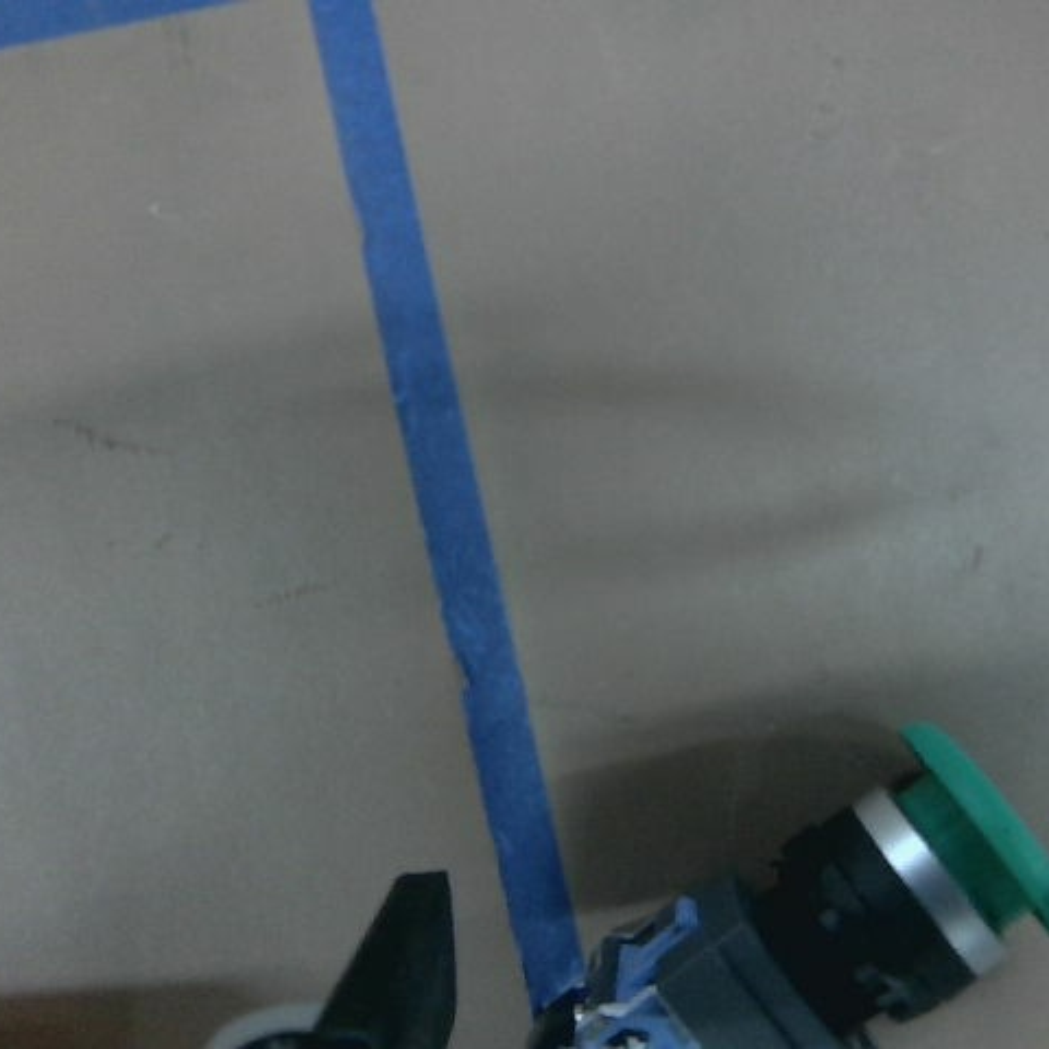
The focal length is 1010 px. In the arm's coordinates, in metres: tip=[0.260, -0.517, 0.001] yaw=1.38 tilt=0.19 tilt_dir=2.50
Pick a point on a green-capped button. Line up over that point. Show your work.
Green-capped button: pixel (908, 894)
Spot straight below the gripper: (753, 891)
Gap right in the picture ≈ 0.020 m
Gap up in the picture ≈ 0.004 m
Picture right, in the arm's axes = (cos(yaw), sin(yaw)) = (cos(1.38), sin(1.38)) = (0.190, 0.982)
Picture up, in the arm's axes = (-sin(yaw), cos(yaw)) = (-0.982, 0.190)
Move = gap right · picture right + gap up · picture up = 0.020 · (0.190, 0.982) + 0.004 · (-0.982, 0.190) = (0.000, 0.020) m
Goal = tip + move = (0.260, -0.517) + (0.000, 0.020) = (0.260, -0.497) m
Distance to move = √(0.000² + 0.020²) = 0.02000 m
Lined up before the move (within 0.02 m)? 0.02000 ≥ 0.02, so no
